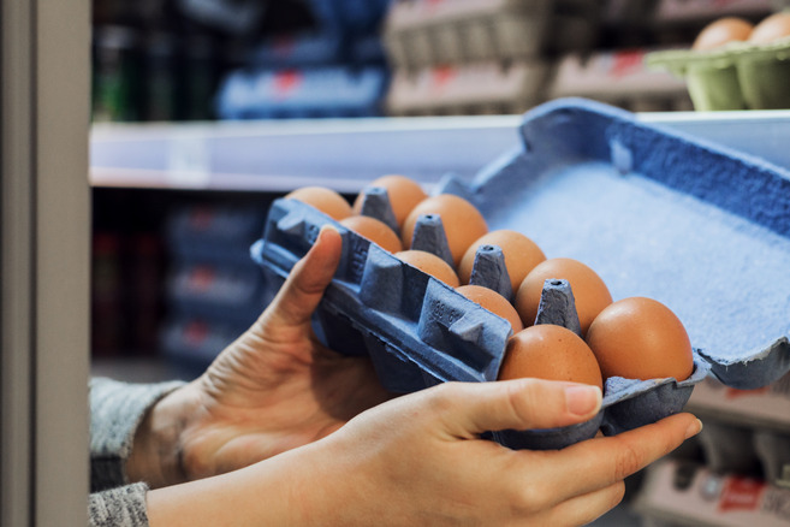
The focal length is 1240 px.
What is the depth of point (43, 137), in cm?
39.2
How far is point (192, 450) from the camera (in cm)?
61.7
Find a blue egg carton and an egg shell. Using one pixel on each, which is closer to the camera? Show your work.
Blue egg carton: pixel (636, 238), depth ≈ 61.9 cm
Egg shell: pixel (641, 341), depth ≈ 48.2 cm
Compare the depths: 48.2 < 61.9
Closer: egg shell
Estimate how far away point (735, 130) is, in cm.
62.7
